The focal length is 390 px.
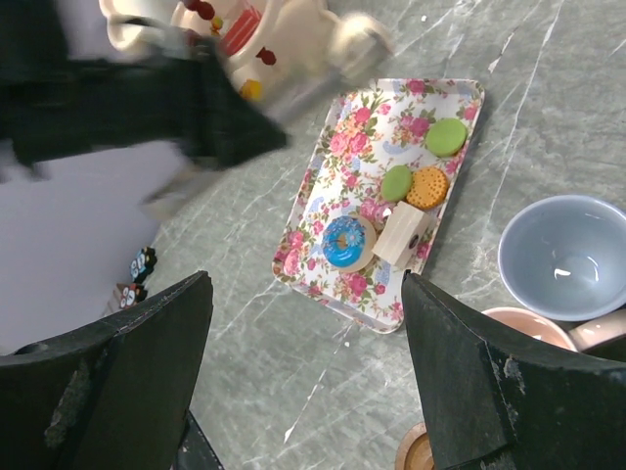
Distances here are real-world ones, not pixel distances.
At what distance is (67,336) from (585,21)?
0.491m

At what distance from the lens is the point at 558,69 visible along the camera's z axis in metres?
0.382

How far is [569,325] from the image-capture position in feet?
0.861

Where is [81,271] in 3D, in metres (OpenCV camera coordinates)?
(-0.490, 0.080, 0.782)

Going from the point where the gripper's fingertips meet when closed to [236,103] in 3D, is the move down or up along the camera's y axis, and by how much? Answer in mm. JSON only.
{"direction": "up", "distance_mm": 122}

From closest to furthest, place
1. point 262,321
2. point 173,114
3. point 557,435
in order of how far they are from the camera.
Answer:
1. point 557,435
2. point 173,114
3. point 262,321

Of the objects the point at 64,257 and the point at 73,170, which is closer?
the point at 73,170

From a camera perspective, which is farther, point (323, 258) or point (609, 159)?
point (323, 258)

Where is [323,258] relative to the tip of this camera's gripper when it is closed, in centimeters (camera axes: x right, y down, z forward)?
(0.9, 1.6, 35.4)

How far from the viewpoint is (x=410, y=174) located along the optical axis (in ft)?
1.424

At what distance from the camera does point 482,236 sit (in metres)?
0.389

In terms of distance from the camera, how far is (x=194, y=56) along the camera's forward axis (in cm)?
27.3

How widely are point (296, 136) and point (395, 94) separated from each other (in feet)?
0.563

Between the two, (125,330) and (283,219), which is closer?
(125,330)

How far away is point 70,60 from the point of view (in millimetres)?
231

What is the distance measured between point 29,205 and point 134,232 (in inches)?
7.52

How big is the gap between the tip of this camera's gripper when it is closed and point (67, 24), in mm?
209

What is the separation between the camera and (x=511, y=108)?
402mm

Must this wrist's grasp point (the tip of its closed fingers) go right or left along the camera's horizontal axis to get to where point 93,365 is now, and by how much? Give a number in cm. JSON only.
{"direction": "left", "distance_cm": 3.8}

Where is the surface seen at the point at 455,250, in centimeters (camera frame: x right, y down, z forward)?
(14.2, 1.8, 40.3)

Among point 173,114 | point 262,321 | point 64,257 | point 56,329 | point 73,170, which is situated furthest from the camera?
point 56,329

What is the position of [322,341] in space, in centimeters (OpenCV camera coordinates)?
(0.2, 13.5, 47.8)

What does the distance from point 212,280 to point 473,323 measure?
0.592 meters

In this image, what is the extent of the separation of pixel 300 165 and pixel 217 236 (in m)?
0.201

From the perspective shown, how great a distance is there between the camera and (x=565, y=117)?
0.367 meters

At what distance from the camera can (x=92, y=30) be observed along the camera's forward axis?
0.625m

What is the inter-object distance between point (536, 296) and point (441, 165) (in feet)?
0.650
